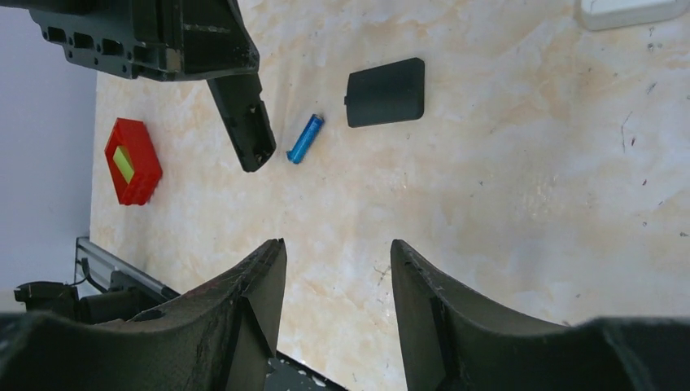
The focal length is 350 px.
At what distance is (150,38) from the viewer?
0.458ft

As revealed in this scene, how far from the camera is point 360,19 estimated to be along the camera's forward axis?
0.825 feet

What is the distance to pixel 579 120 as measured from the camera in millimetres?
167

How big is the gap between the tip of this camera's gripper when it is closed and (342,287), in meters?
0.118

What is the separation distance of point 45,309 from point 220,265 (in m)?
0.196

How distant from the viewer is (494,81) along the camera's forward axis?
7.57 inches

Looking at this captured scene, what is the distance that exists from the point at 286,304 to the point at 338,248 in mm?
76

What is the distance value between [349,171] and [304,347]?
146 millimetres

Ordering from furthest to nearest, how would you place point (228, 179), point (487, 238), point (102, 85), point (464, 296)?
point (102, 85) → point (228, 179) → point (487, 238) → point (464, 296)

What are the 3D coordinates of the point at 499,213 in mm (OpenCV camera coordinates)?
(83, 8, 190)

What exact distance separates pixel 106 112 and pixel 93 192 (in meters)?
0.144

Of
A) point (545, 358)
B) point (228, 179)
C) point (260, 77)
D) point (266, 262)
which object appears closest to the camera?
point (545, 358)

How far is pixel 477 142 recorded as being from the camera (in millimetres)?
198

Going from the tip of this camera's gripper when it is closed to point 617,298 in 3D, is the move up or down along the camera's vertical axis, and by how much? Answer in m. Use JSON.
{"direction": "down", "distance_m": 0.025}

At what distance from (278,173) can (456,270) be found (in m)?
0.170

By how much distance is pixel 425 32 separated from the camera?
219mm

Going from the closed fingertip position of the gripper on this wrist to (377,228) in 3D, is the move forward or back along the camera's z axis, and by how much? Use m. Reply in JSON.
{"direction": "forward", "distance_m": 0.090}

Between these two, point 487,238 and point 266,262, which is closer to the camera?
point 266,262

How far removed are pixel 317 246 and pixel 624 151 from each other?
197 millimetres

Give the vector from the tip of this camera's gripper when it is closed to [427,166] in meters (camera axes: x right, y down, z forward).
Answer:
(0.055, -0.040, 0.068)

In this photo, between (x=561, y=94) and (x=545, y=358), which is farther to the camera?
(x=561, y=94)

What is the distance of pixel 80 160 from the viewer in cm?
65.3

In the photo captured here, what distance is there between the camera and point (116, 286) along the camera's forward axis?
50.9 centimetres

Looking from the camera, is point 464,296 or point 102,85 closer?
point 464,296

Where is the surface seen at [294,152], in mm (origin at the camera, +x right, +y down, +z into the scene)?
(-41, -36, 280)

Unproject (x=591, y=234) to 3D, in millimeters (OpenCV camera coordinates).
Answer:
(116, 17, 164)

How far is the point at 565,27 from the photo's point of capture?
0.171m
